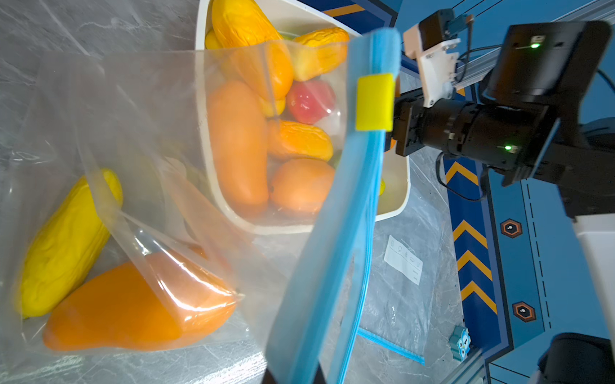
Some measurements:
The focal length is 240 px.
depth of the spot at pixel column 438, row 278 ... 0.616 m
the spot at pixel column 566, row 132 vs the spot at pixel column 232, row 378 nearer ... The spot at pixel column 566, row 132
the spot at pixel column 400, row 312 camera range ... 0.509 m
